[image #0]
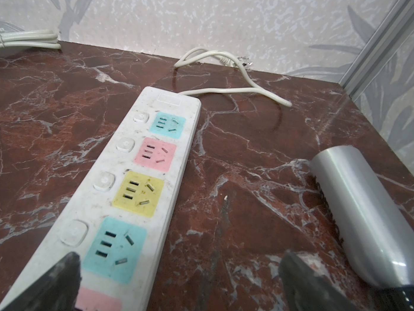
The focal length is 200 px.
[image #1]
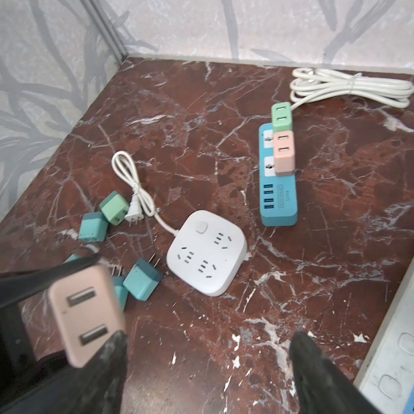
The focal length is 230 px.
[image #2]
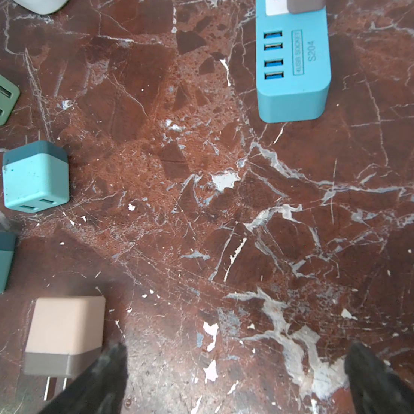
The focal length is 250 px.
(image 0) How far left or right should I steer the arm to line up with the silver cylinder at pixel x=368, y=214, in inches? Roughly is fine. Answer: 6 inches right
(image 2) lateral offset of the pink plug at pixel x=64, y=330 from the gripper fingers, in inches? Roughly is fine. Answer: 4 inches left
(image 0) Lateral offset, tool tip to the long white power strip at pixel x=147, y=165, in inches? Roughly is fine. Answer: 1 inch left
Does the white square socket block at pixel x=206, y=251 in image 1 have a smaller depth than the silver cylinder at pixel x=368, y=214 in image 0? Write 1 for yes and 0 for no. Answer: 0
